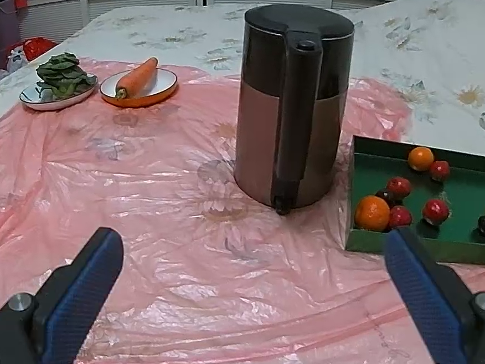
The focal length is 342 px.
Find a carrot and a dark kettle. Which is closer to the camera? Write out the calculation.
Carrot: at (139, 88), depth ~ 67.2 cm
Dark kettle: at (291, 116), depth ~ 31.6 cm
Comparison: 31.6 < 67.2
Answer: dark kettle
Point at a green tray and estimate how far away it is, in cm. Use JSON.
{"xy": [452, 253], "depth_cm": 32.5}
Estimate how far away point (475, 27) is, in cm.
87.9
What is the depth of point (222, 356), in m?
0.230
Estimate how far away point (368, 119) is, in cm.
57.5
